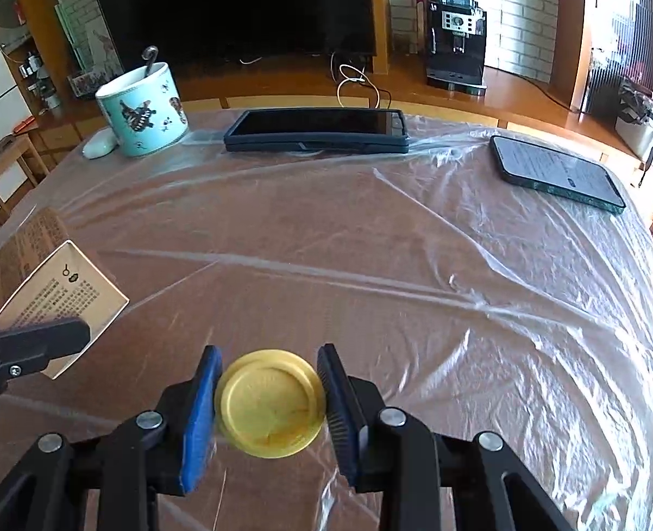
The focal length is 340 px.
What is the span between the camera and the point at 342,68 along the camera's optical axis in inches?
42.74

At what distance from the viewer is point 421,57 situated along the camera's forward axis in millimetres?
1285

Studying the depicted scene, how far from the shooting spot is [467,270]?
18.7 centimetres

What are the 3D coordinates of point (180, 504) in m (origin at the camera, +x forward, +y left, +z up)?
(0.111, 0.060, -0.108)

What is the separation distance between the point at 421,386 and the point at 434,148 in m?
0.203

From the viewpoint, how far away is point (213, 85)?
1223 millimetres

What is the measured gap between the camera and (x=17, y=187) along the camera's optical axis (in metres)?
1.703

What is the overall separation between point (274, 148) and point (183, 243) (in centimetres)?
11.5

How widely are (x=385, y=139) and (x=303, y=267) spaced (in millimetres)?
132

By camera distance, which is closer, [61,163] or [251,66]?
[61,163]

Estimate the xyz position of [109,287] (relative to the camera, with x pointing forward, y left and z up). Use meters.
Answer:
(0.119, 0.091, -0.009)

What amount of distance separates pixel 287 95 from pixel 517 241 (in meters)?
1.122

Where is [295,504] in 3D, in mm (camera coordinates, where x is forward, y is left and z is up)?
(114, 9, -100)

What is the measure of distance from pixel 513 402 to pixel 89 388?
0.227 m

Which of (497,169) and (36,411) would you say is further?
(497,169)

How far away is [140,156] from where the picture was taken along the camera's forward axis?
11.74 inches

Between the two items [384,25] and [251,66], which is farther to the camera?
[251,66]

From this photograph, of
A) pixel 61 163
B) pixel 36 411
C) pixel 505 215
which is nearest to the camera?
pixel 36 411

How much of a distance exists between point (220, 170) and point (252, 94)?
1.053 m

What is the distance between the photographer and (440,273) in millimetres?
187

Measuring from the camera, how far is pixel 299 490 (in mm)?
118

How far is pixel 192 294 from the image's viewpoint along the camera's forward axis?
0.184 m

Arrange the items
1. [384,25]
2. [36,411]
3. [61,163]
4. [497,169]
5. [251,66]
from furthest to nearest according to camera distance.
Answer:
[251,66], [384,25], [61,163], [497,169], [36,411]
